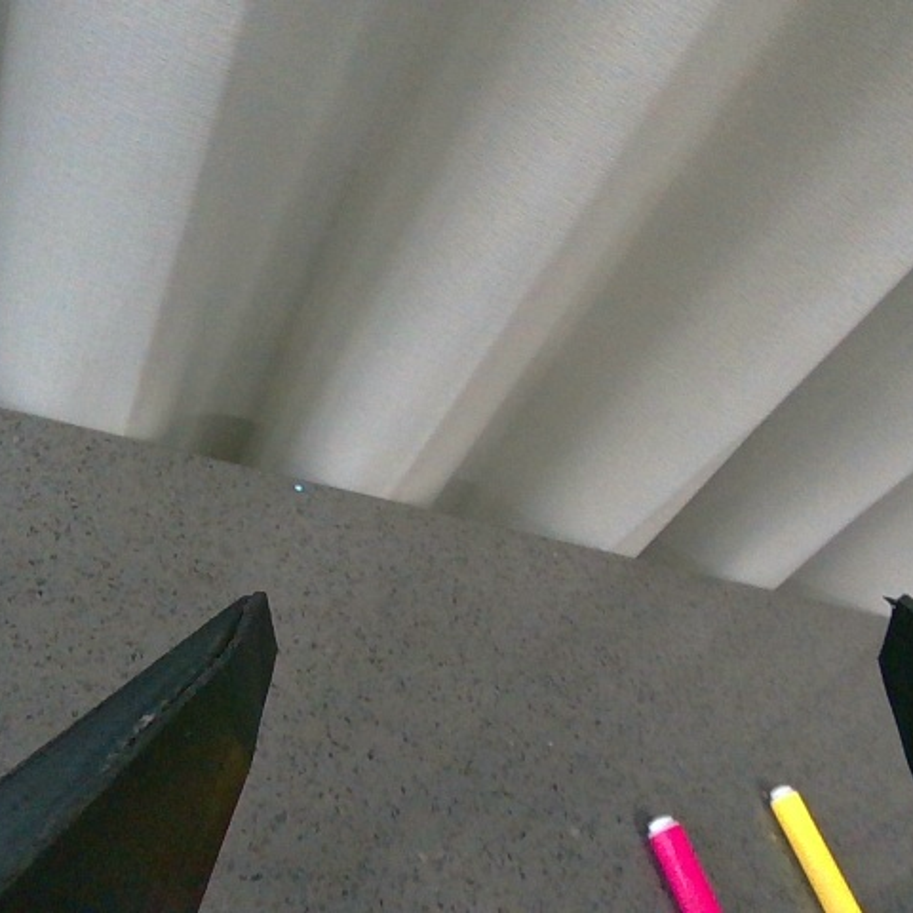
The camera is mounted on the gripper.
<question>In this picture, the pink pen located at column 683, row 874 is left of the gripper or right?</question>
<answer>right</answer>
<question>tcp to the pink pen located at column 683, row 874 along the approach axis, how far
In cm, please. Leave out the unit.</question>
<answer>11.8</answer>
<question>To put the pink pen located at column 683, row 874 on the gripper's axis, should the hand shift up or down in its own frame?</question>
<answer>down</answer>
